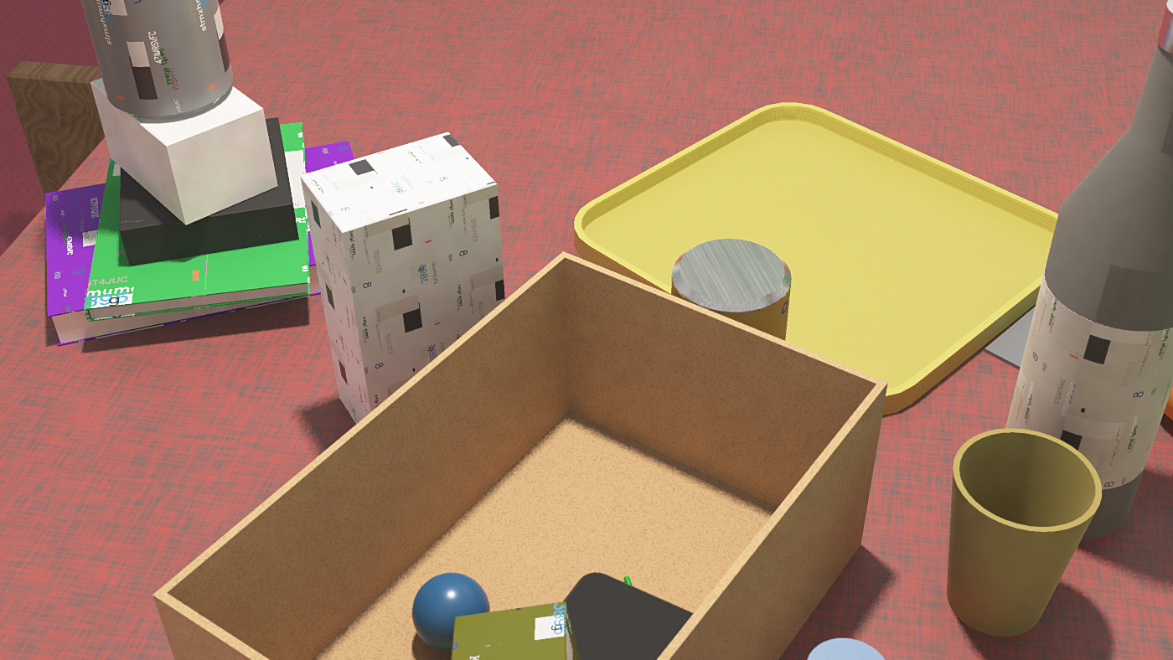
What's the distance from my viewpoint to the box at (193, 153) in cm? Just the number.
86.4
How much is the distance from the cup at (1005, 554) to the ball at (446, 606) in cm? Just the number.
27.4
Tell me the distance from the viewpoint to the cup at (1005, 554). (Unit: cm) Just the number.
65.4
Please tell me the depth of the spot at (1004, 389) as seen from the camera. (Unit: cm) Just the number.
85.0
